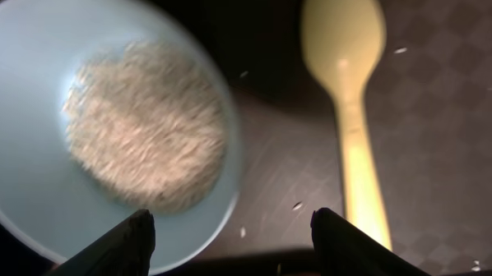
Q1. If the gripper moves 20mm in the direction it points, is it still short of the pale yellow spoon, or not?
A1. yes

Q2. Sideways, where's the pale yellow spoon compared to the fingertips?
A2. 50mm to the right

